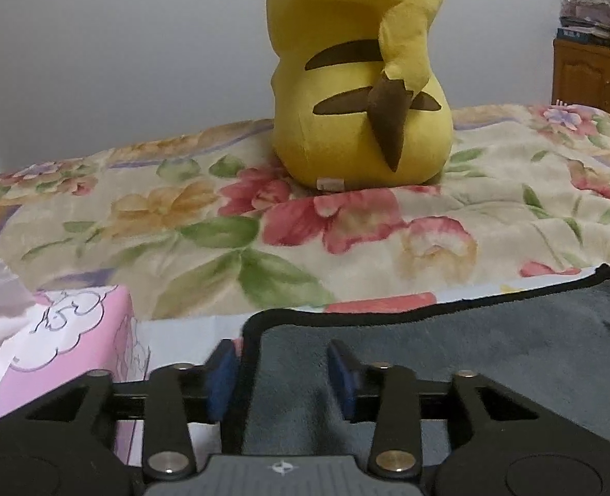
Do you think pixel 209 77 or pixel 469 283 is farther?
pixel 209 77

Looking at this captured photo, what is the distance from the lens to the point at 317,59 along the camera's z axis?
414 mm

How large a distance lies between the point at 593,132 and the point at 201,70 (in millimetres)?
1270

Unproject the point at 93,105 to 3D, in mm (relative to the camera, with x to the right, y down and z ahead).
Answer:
(-821, -567, 1267)

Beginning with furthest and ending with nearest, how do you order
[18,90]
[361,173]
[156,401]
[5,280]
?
[18,90] → [361,173] → [5,280] → [156,401]

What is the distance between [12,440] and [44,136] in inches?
66.04

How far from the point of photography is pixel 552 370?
0.18 meters

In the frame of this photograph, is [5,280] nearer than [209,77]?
Yes

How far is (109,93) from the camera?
1.26 metres

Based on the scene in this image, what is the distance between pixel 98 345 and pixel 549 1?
2024 mm

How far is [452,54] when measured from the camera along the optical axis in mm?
1371

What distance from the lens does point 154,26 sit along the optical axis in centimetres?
116.0

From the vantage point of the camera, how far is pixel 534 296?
23.5 centimetres

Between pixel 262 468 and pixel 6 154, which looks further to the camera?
pixel 6 154

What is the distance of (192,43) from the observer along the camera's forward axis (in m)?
1.22

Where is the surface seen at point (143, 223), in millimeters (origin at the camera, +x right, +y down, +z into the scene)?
(-191, -30, 428)

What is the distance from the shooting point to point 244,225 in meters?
0.40

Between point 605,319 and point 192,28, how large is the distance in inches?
56.70

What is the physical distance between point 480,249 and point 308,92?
10.09 inches

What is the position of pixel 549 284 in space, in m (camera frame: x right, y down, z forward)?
(0.189, 0.027, 0.252)

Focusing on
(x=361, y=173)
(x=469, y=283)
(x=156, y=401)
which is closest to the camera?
(x=156, y=401)

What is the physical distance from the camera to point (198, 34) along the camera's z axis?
47.59 inches

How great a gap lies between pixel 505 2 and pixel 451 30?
330 mm
